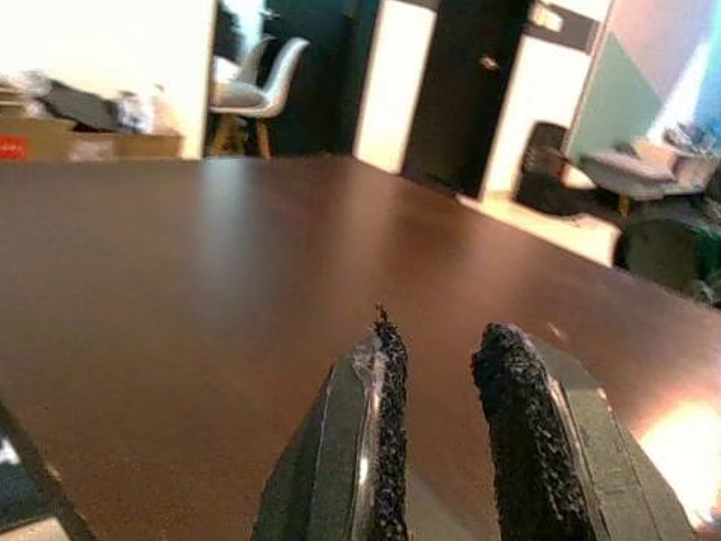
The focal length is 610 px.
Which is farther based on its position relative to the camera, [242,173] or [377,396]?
[242,173]

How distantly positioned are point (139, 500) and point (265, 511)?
0.229 meters

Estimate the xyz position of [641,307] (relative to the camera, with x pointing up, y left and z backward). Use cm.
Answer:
(-4.3, -32.7, -69.3)

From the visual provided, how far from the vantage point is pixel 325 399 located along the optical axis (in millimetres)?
86

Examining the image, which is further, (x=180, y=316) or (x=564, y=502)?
(x=180, y=316)

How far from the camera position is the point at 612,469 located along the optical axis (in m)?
0.073

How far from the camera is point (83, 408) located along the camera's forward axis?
331mm

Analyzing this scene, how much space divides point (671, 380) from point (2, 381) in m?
0.484

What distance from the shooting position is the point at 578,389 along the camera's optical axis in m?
0.084

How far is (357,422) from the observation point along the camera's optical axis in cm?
8.1

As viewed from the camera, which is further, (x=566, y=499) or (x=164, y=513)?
(x=164, y=513)

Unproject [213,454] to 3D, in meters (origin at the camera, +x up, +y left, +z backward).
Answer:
(-0.094, 0.075, -0.316)

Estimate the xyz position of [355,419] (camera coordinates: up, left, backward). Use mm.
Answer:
(-20, 1, -81)

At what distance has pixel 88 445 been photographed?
304 millimetres

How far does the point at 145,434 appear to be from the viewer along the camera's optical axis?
320 mm

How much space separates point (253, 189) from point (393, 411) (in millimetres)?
755

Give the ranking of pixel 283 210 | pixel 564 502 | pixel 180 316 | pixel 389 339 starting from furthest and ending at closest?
pixel 283 210, pixel 180 316, pixel 389 339, pixel 564 502

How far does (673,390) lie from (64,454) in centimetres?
43.6

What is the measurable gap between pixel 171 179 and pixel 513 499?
2.544 feet

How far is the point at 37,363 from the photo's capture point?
14.26 inches

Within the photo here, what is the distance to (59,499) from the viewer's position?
266 mm

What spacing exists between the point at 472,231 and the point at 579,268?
0.149 m

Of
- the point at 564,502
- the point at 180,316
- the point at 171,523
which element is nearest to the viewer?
the point at 564,502
